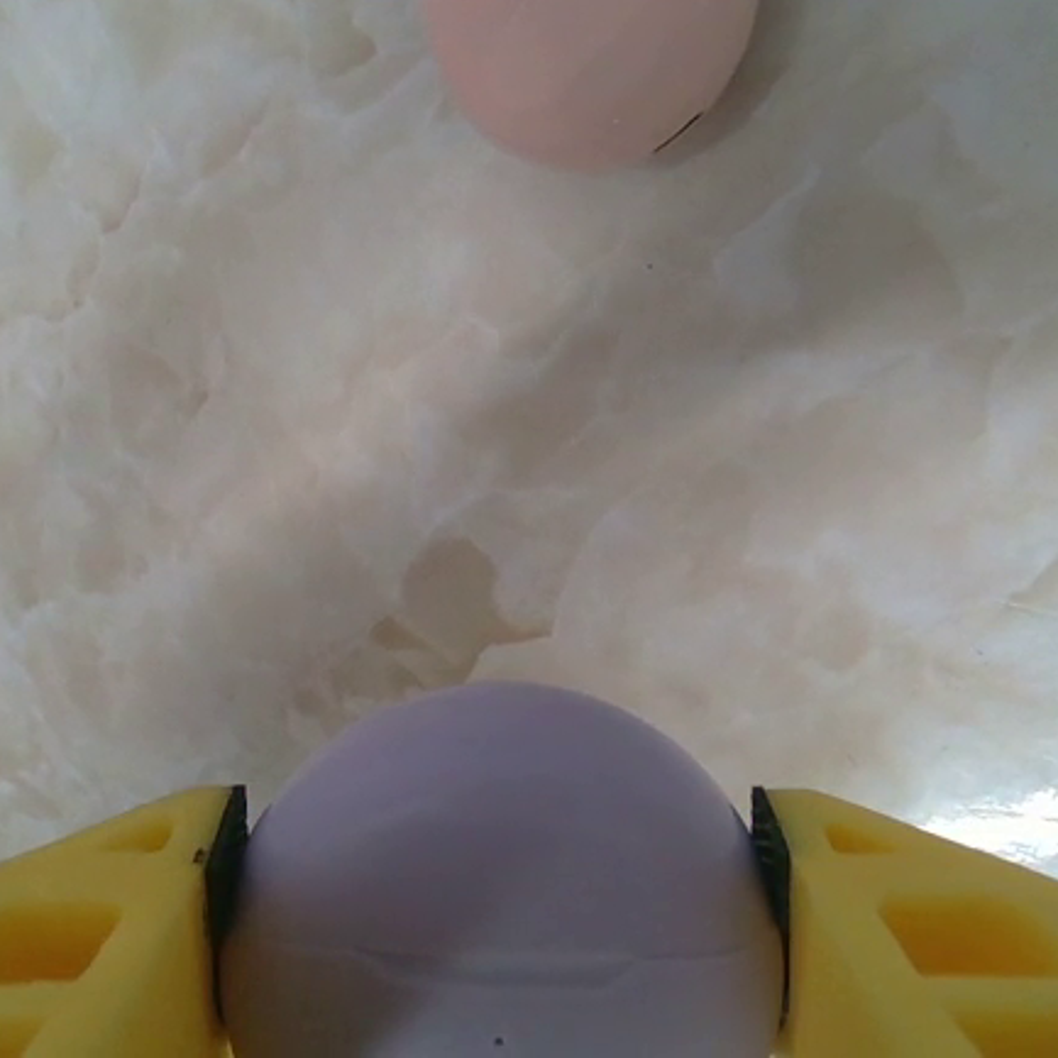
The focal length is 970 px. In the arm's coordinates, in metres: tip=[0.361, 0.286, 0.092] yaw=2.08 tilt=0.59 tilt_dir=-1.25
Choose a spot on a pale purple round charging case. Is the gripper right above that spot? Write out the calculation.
Pale purple round charging case: at (502, 900)
Spot straight below the gripper: (503, 845)
Gap right in the image: about 0.008 m
Gap up in the image: about 0.009 m, ignoring height (the point only appears below the landing spot because of the viewpoint)
Image right, in the arm's axes = (cos(yaw), sin(yaw)) = (cos(2.08), sin(2.08)) = (-0.487, 0.873)
Image up, in the arm's axes = (-sin(yaw), cos(yaw)) = (-0.873, -0.487)
Move = gap right * image right + gap up * image up = 0.008 * (-0.487, 0.873) + 0.009 * (-0.873, -0.487) = (-0.012, 0.003) m
Target = tip + move = (0.361, 0.286) + (-0.012, 0.003) = (0.349, 0.289) m
Length of the move = sqrt((-0.012)^2 + 0.003^2) = 0.012 m
Lined up (within 0.02 m)? 0.012 < 0.02, so yes
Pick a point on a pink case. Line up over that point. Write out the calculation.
Pink case: at (587, 8)
Spot straight below the gripper: (503, 845)
Gap right in the image: about -0.025 m, ignoring height (the point only appears right of the landing spot because of the viewpoint)
Gap up in the image: about 0.082 m
Image right, in the arm's axes = (cos(yaw), sin(yaw)) = (cos(2.08), sin(2.08)) = (-0.487, 0.873)
Image up, in the arm's axes = (-sin(yaw), cos(yaw)) = (-0.873, -0.487)
Move = gap right * image right + gap up * image up = -0.025 * (-0.487, 0.873) + 0.082 * (-0.873, -0.487) = (-0.059, -0.062) m
Target = tip + move = (0.361, 0.286) + (-0.059, -0.062) = (0.302, 0.224) m
Length of the move = sqrt((-0.059)^2 + (-0.062)^2) = 0.086 m
Lined up to begin with (within 0.02 m)? 0.086 >= 0.02, so no
